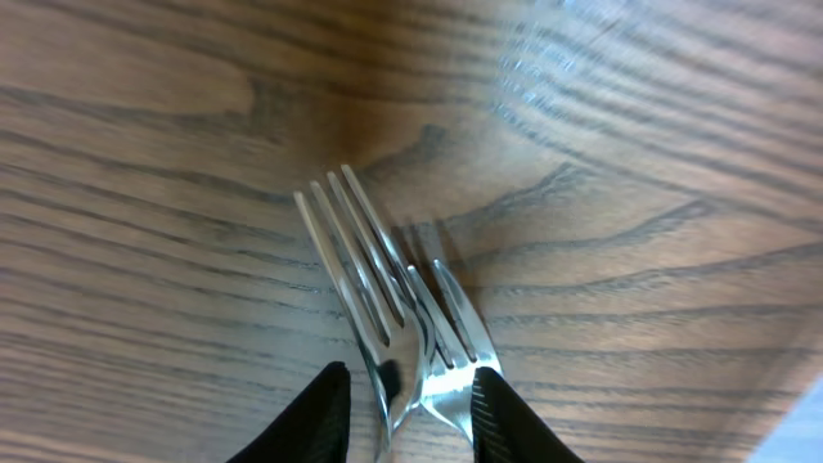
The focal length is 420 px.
What's the left-right and up-down distance between where the gripper is pointing and the metal fork located at <369, 281>?
Left 1.0 cm and up 1.8 cm
Distance of the metal fork located at <369, 281> from the lens?
A: 17.6 cm
B: 54.8 cm
C: 10.0 cm
D: 31.1 cm
C
